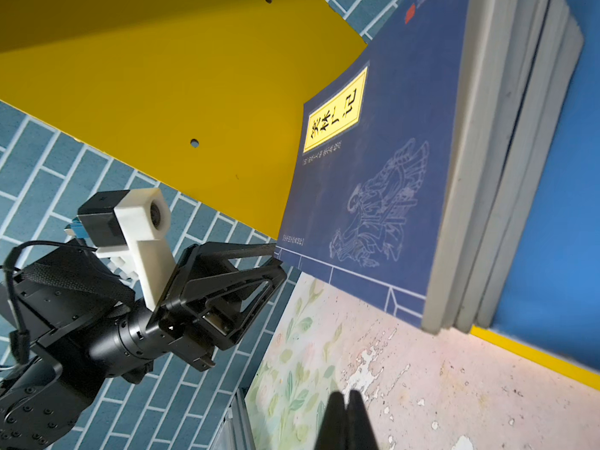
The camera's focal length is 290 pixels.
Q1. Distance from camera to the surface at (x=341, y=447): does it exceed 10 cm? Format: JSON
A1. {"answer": false}

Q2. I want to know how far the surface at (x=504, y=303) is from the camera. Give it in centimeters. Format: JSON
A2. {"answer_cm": 10}

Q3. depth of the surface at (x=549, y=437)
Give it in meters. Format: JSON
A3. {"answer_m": 0.17}

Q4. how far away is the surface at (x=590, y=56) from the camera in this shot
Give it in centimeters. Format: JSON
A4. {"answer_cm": 11}

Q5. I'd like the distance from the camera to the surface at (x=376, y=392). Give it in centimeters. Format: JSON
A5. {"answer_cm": 32}

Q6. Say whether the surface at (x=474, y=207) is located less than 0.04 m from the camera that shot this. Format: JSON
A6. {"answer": false}

